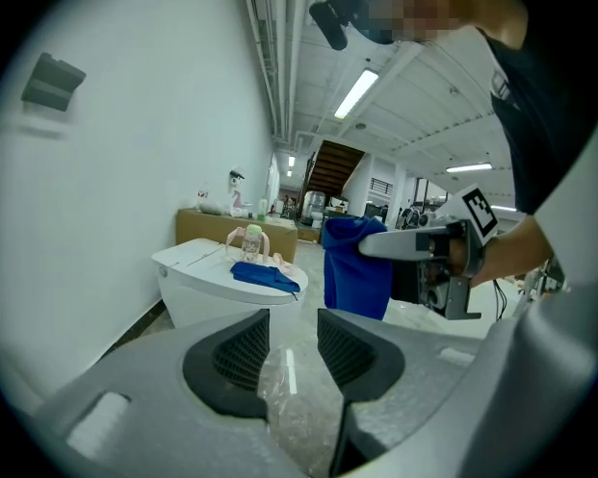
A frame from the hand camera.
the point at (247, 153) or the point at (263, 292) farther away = the point at (247, 153)
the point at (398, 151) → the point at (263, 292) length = 4.52 m
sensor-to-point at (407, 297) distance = 0.17 m
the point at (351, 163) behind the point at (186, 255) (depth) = 3.35 m
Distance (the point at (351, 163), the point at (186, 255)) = 4.56 m
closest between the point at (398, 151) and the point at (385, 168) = the point at (398, 151)
